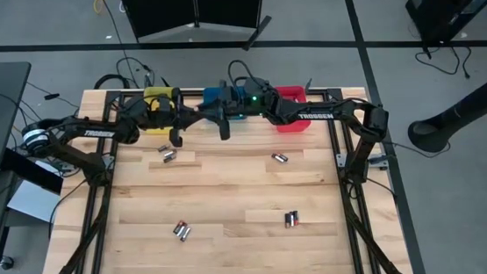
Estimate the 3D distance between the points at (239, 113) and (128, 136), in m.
0.341
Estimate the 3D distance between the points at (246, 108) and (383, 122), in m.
0.356
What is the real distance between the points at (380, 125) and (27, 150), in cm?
85.8
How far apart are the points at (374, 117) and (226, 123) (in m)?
0.380
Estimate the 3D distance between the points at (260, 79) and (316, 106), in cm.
16.7
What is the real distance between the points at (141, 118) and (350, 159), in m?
0.675
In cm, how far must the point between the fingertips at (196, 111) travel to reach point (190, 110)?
2.3
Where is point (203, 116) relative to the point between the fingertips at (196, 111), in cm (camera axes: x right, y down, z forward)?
1.9, 1.7, -1.1
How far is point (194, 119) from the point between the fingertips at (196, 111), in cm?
2.9
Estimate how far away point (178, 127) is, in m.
0.850
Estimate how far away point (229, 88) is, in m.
0.776
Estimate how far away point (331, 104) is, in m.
0.727
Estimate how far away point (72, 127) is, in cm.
70.4
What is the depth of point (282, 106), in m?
0.795
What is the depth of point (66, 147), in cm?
77.9
